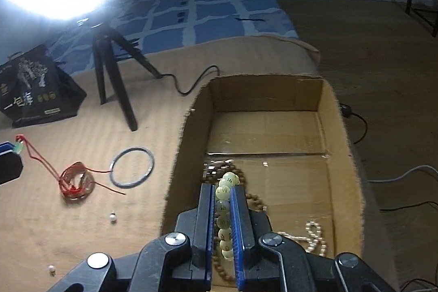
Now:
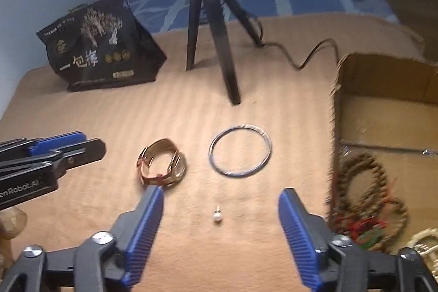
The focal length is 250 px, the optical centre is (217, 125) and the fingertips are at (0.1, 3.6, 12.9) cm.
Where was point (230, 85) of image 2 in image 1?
[127, 116]
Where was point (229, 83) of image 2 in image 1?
[126, 114]
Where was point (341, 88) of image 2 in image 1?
[199, 110]
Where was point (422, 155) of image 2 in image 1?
[291, 158]
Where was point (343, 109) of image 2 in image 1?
[212, 126]
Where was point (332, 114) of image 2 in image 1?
[180, 134]
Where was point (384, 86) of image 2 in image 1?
[252, 101]
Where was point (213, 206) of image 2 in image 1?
[110, 210]
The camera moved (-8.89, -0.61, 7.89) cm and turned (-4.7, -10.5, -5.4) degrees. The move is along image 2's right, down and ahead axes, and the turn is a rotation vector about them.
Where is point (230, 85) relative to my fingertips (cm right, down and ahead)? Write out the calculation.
Same point in image 1: (127, 116)
Lens distortion: too large to triangulate
Estimated depth ≈ 33.2 cm
Right of the camera = (x − centre x) × depth ÷ focal length = (230 − 217) × 33.2 ÷ 250 = 1.7 cm
Down from the camera = (y − centre y) × depth ÷ focal length = (85 − 125) × 33.2 ÷ 250 = -5.3 cm
From the fingertips = (right, down, depth) − fingertips = (1.7, -5.3, 33.2) − (0.1, 3.6, 12.9) = (1.6, -8.9, 20.3) cm
Between the fingers? no
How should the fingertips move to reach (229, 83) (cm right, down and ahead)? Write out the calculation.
Same point in image 1: (126, 114)
Lens distortion: too large to triangulate
Estimated depth ≈ 33.1 cm
Right of the camera = (x − centre x) × depth ÷ focal length = (229 − 217) × 33.1 ÷ 250 = 1.6 cm
Down from the camera = (y − centre y) × depth ÷ focal length = (83 − 125) × 33.1 ÷ 250 = -5.6 cm
From the fingertips = (right, down, depth) − fingertips = (1.6, -5.6, 33.1) − (0.1, 3.6, 12.9) = (1.5, -9.2, 20.2) cm
Between the fingers? no
